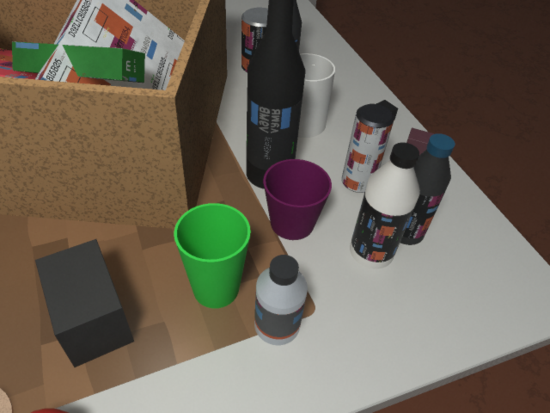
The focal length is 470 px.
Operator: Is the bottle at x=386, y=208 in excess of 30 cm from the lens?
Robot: Yes.
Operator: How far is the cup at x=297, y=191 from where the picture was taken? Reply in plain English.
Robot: Around 67.7 cm.
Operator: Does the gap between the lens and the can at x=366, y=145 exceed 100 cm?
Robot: No.
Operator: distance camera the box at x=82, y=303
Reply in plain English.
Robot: Roughly 48.5 cm.
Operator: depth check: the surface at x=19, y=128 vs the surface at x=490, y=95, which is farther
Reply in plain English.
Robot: That would be the surface at x=490, y=95.
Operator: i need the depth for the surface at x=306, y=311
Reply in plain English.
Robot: It's about 58.1 cm away.
